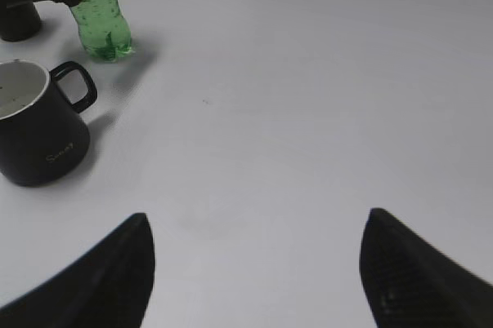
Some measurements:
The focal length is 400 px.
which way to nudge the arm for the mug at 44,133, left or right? left
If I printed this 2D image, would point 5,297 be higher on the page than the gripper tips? no
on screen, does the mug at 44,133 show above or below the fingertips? above
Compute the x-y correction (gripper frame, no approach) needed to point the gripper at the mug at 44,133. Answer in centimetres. 18.2 centimeters to the left; 5.1 centimeters down
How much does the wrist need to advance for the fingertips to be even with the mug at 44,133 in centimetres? approx. 23.4 centimeters
